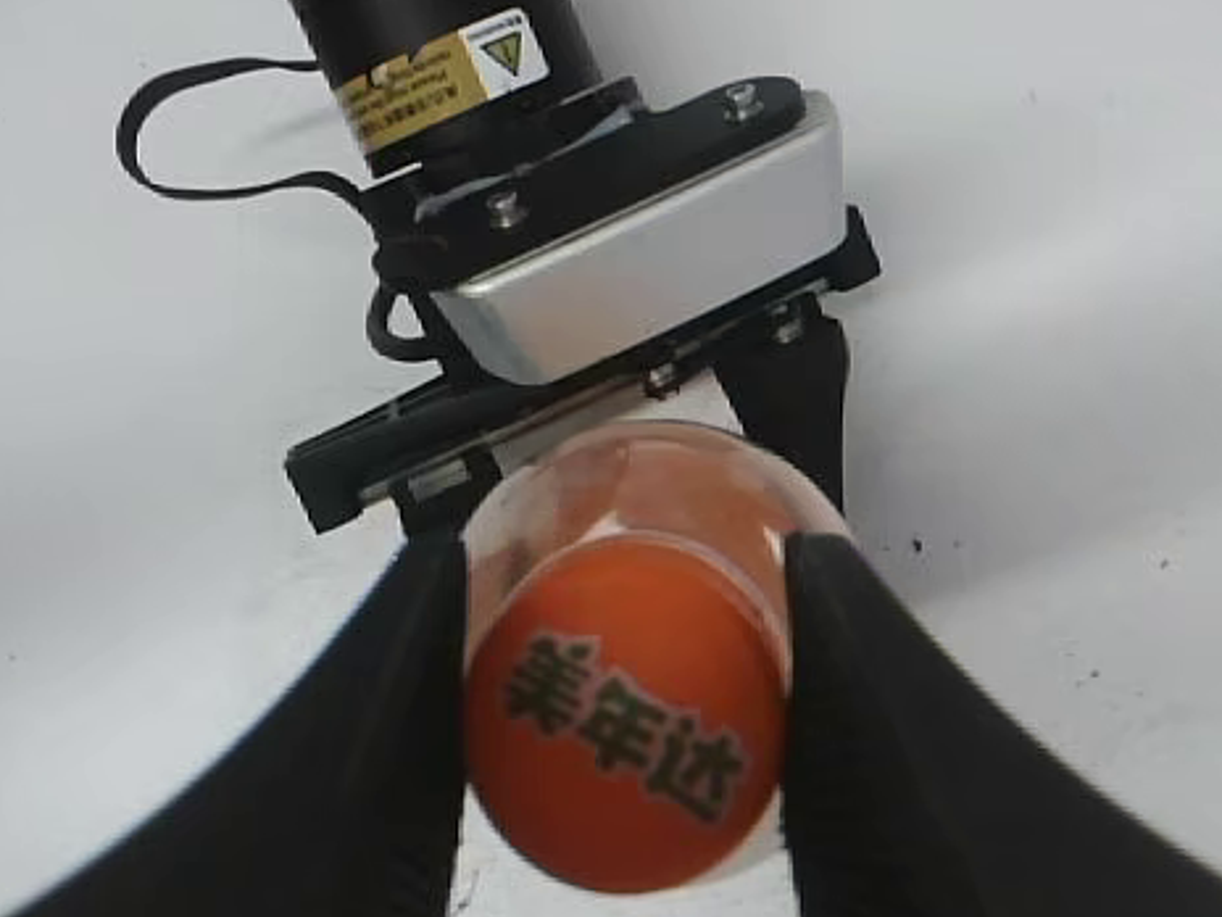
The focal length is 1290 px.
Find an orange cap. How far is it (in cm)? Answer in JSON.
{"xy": [622, 702], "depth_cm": 10.7}
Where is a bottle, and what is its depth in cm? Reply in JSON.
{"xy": [628, 610], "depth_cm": 10.9}
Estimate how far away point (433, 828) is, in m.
0.097
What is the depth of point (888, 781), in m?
0.080
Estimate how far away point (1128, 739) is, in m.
0.335
